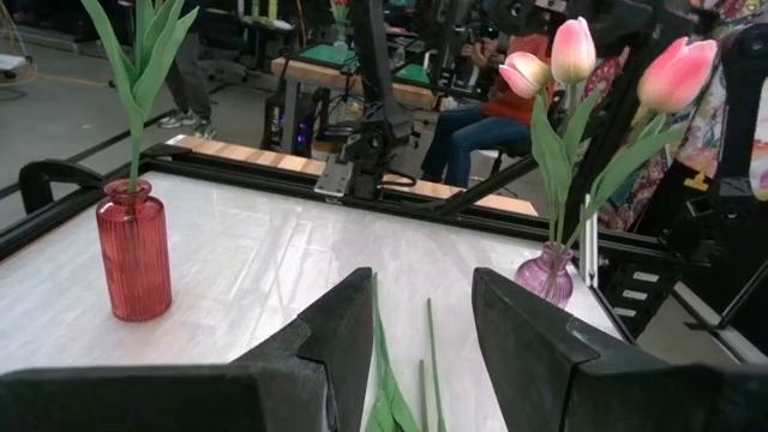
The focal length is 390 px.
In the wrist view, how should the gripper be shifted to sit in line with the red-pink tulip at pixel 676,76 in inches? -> 6.9 in right and 2.3 in up.
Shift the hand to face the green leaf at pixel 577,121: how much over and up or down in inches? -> 5.6 in right and 0.9 in up.
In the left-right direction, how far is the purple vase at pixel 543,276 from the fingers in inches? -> 5.9 in right.
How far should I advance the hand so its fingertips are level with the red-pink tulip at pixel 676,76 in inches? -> Approximately 6.7 in.
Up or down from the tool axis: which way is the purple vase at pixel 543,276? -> Down.
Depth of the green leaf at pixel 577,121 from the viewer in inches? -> Approximately 12.4 in.
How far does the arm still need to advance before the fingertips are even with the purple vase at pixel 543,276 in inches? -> Approximately 10.3 in.
